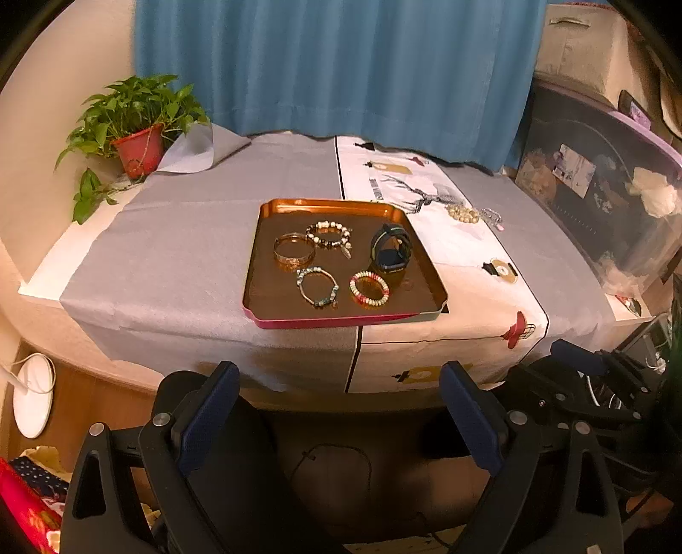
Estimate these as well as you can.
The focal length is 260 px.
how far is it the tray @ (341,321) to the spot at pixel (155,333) 252 millimeters
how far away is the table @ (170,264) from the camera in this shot 331 millimeters
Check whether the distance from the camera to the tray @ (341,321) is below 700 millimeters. yes
